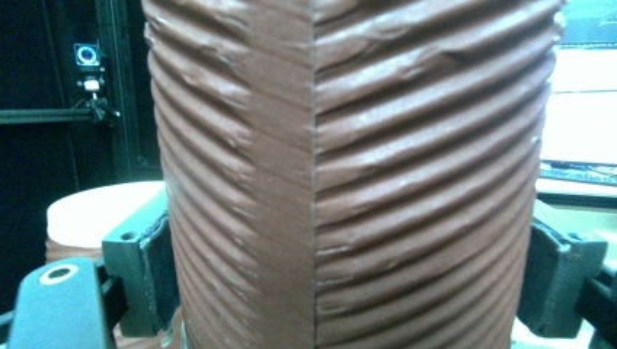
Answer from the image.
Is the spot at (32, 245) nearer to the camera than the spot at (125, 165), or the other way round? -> The spot at (32, 245)
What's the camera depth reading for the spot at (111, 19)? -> Around 116.0 centimeters
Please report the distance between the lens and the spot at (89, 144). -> Around 119.5 centimeters
